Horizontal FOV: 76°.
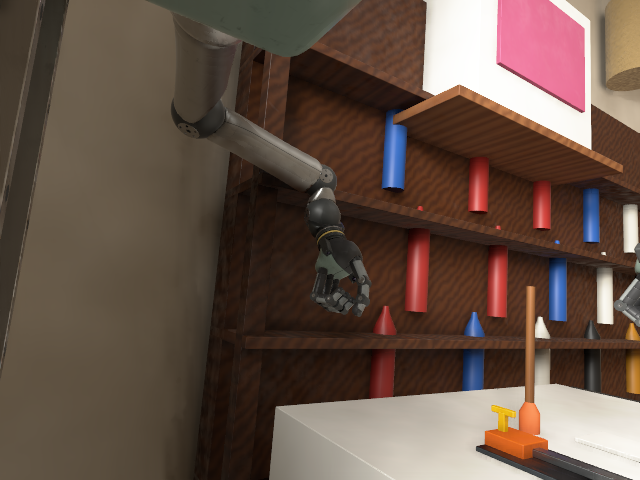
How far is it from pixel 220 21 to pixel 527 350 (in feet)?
2.516

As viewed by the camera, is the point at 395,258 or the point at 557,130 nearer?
the point at 395,258

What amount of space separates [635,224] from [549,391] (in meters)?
1.386

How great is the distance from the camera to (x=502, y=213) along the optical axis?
1565 millimetres

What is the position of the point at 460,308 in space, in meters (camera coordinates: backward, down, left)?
(-1.402, 0.233, -0.479)

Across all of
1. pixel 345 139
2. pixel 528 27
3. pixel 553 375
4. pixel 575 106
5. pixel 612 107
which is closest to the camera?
pixel 345 139

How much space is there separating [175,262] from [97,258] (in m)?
0.170

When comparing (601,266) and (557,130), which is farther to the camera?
(601,266)

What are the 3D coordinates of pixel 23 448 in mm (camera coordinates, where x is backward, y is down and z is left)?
(-829, 420, 597)

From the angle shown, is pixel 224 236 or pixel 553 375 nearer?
pixel 224 236

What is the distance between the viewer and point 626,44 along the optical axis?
215.1cm

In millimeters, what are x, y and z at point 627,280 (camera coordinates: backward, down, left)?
(-2080, 205, -1555)

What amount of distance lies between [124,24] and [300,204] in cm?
60.2

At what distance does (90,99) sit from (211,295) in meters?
0.536

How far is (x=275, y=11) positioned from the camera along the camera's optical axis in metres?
0.289

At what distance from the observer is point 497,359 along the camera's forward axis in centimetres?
148.7

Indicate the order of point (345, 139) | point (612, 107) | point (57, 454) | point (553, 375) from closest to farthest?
point (57, 454) → point (345, 139) → point (553, 375) → point (612, 107)

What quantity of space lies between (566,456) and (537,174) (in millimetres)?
1225

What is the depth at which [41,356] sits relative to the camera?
2.805ft

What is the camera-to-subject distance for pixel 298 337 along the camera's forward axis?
2.981ft

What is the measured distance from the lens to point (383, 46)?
51.09 inches

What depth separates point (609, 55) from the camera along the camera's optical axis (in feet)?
7.342

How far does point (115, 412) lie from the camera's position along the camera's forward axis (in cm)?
91.9
